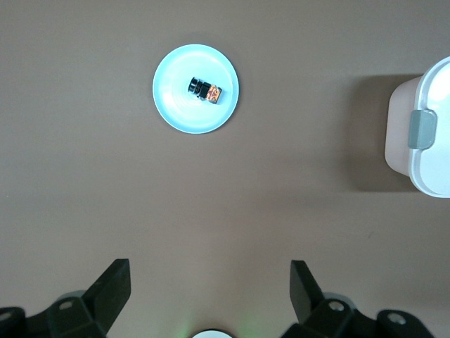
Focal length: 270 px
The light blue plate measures 184 mm across.
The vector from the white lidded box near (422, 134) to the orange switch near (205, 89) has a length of 404 mm.
